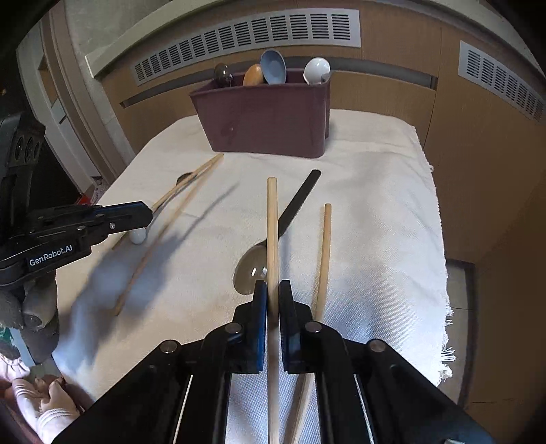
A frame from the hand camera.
**what is distance of point (376, 196) to the camera**
about 19.5 centimetres

**What's the depth of point (369, 326) in this frame?**
about 12.9 centimetres

**Quick one: depth of point (106, 288)?**
about 18.4 centimetres

**So how far is point (253, 366) from point (376, 196)?**
about 19.3 centimetres

**dist point (99, 276) to point (106, 288)?**
about 3.0 centimetres

**Now determine: point (253, 366) or point (99, 276), which is farther from the camera?**
point (99, 276)

